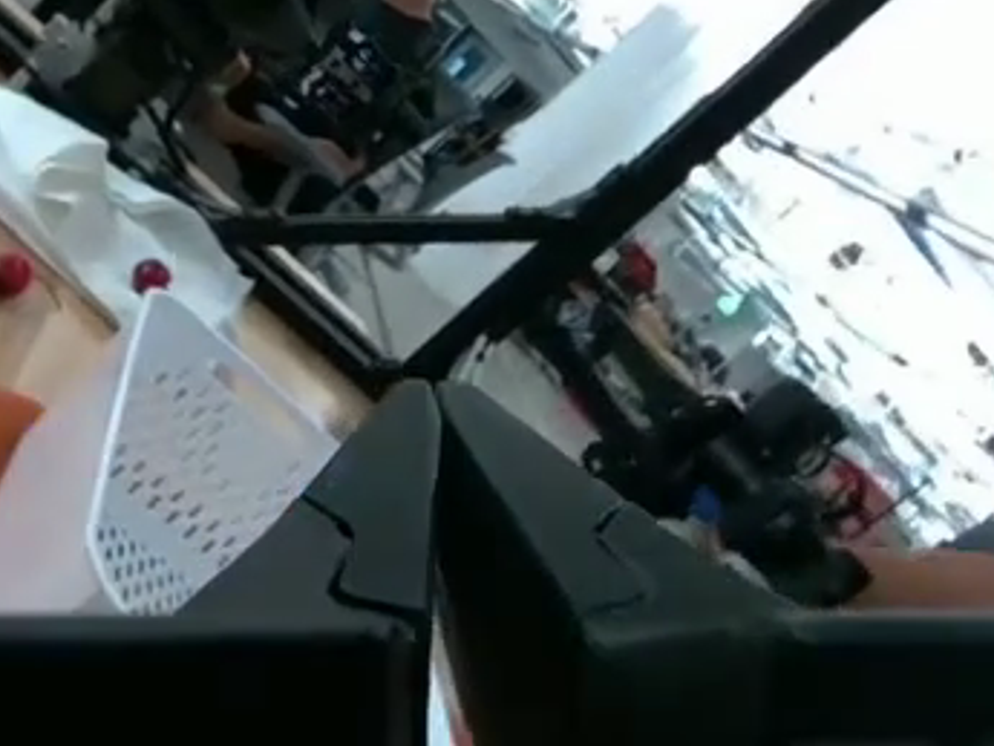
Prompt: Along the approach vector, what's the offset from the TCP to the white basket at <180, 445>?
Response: 257 millimetres

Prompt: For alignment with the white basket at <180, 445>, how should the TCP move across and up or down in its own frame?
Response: left: 90 millimetres, then down: 154 millimetres

